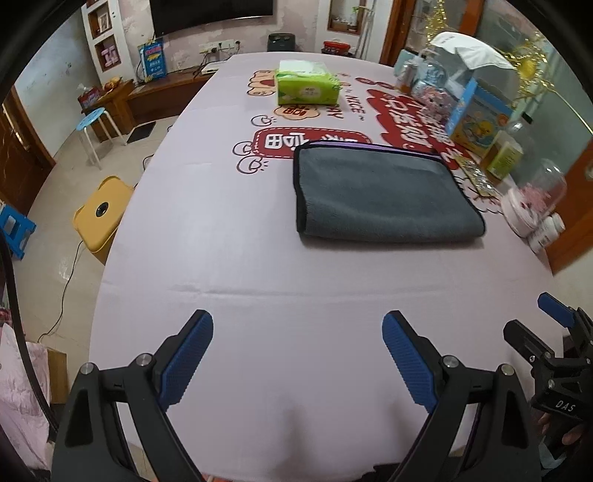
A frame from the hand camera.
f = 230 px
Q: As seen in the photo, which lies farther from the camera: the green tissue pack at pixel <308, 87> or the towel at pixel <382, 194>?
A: The farther one is the green tissue pack.
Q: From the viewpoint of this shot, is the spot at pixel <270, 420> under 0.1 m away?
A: No.
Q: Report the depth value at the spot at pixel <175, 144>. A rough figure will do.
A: The camera is 0.35 m from the spot at pixel <175, 144>.
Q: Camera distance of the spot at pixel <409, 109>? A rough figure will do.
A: About 0.47 m.
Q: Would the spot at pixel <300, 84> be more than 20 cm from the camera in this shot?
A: Yes.
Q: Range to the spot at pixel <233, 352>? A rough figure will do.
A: It's about 0.21 m away.
